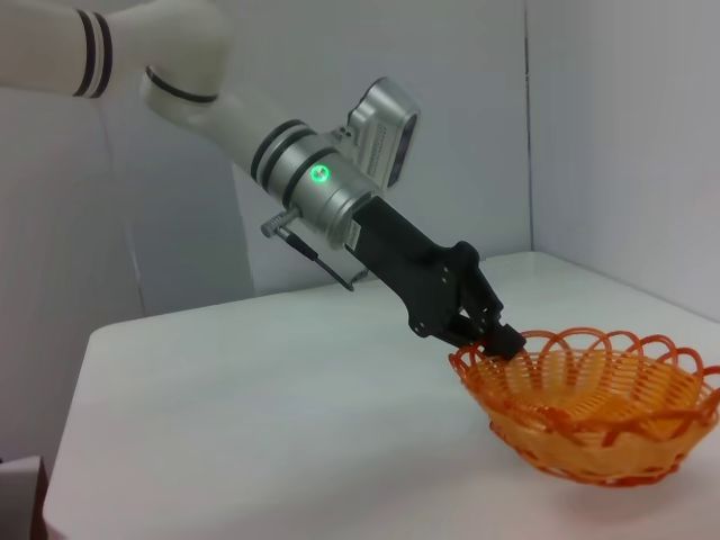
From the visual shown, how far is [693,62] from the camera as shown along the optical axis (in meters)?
0.621

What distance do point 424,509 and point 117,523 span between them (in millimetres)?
193

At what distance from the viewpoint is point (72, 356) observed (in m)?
1.206

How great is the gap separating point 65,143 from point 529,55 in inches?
28.83

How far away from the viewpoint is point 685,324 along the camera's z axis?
25.62 inches

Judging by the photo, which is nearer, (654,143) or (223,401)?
(223,401)

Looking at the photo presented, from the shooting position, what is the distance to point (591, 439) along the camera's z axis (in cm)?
36.8

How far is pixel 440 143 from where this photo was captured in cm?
89.8

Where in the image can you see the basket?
[585,411]

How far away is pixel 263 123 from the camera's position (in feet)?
1.570

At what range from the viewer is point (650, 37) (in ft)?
2.189

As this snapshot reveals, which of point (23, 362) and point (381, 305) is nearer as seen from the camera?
point (381, 305)

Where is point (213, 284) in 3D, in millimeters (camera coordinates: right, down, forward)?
(-276, 22, 1224)

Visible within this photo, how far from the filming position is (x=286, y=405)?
0.566 meters

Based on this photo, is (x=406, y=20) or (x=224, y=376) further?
(x=406, y=20)

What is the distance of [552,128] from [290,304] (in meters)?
0.397

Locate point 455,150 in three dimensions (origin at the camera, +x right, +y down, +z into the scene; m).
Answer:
(0.117, -0.162, 0.905)

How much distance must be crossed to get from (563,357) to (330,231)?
0.182 metres
